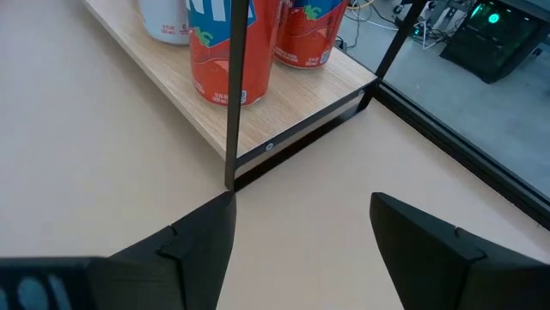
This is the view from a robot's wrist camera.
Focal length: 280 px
In the depth comparison of pixel <20, 76> and the black corner post @ <233, 103>, the closer one is the black corner post @ <233, 103>.
In the depth comparison of pixel <204, 116> and pixel <496, 58>, the closer one is pixel <204, 116>.
In the depth comparison of pixel <294, 44> and pixel <240, 280>, the closer one is pixel <240, 280>.
